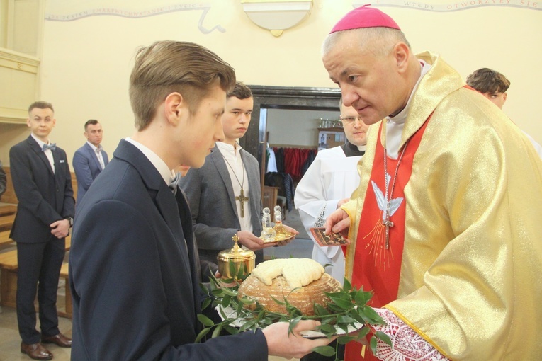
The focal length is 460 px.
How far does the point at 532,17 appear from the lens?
5.54 m

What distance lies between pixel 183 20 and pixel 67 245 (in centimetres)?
345

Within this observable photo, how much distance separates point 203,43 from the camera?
648cm

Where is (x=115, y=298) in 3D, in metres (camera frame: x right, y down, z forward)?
(-0.35, 0.26, 1.03)

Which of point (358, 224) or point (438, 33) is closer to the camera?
point (358, 224)

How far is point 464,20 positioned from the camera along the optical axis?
5688 millimetres

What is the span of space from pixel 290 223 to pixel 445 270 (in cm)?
936

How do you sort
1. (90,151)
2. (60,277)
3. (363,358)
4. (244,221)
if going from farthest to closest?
(90,151)
(60,277)
(244,221)
(363,358)

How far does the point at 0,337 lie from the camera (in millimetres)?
4332

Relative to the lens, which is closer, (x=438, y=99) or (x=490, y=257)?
(x=490, y=257)

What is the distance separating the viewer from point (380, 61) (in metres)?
1.60

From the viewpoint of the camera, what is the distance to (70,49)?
6.97 metres

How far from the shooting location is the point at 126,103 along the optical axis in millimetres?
6816

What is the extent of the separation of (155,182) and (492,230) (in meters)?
0.95

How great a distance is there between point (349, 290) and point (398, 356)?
253 millimetres

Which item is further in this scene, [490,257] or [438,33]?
[438,33]

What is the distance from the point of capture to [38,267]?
13.3 ft

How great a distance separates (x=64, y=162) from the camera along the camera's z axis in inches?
173

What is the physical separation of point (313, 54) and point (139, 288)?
218 inches

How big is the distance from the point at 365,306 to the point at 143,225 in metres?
0.62

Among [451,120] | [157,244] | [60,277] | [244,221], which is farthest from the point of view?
[60,277]

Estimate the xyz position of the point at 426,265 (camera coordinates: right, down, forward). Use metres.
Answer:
(0.54, 0.30, 1.60)

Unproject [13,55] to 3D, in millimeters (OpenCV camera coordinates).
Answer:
(-3796, -1841, 6781)
